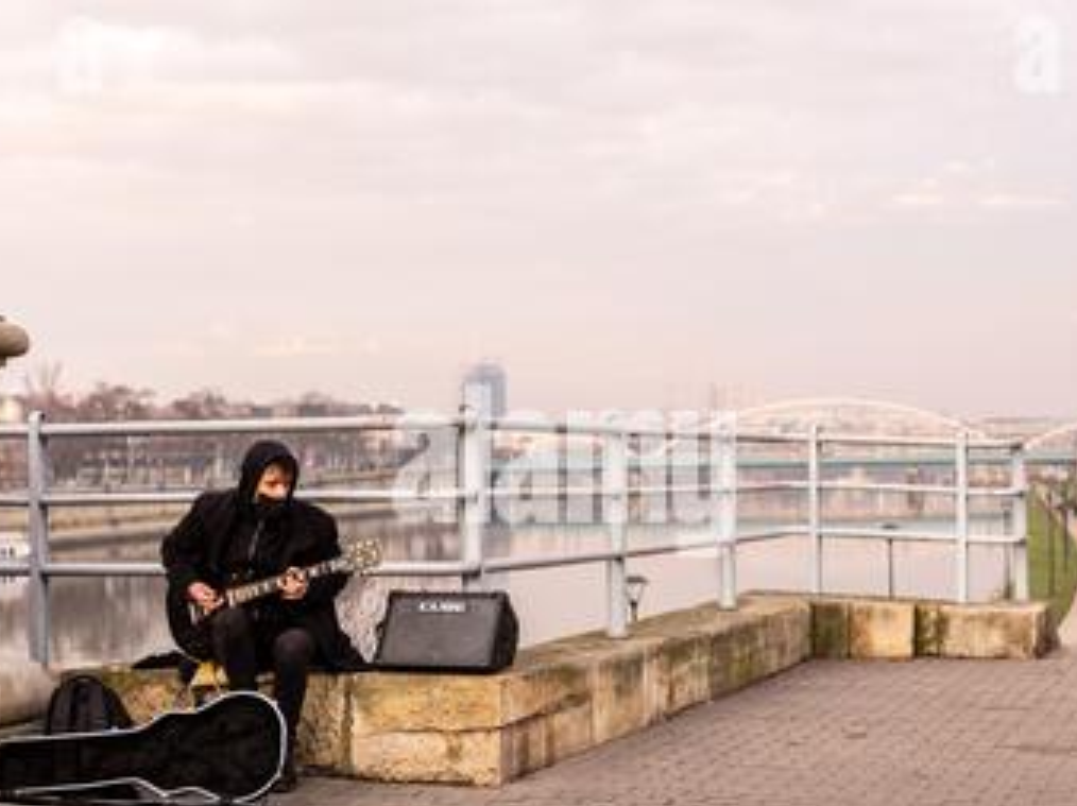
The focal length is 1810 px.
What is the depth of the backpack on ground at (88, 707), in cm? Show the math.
Opposite edges: (43, 728), (133, 722)
True span ≈ 32.1 cm
Span in pixels = √((133 - 43)² + (728 - 722)²) = 90 px
Distance = focal length · true span / span in pixels = 1810 · 32.1 / 90 = 645.6 cm
